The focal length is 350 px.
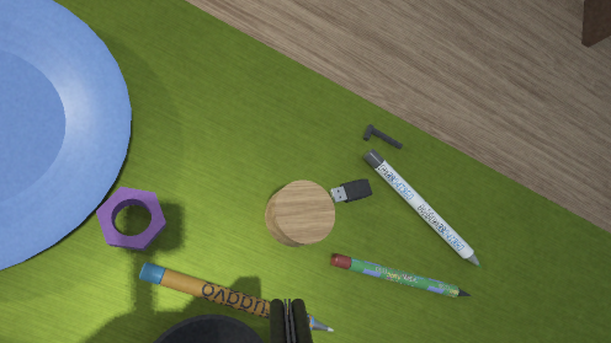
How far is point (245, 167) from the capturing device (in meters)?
0.281

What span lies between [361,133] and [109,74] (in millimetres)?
218

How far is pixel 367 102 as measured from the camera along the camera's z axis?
0.349 meters

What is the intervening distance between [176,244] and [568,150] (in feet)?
7.079

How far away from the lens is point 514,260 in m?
0.361

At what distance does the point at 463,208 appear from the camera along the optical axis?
35.6 cm

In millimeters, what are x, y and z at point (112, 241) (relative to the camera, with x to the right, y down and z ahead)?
(-124, 45, 209)

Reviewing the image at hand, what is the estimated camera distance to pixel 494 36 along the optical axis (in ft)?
6.328

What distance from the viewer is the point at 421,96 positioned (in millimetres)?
1612

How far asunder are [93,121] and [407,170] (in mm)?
272

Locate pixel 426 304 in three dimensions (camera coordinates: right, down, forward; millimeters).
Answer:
(104, 117, 309)

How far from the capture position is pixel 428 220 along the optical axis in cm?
32.7

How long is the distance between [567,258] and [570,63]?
2196 millimetres

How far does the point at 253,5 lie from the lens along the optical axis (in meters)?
1.409
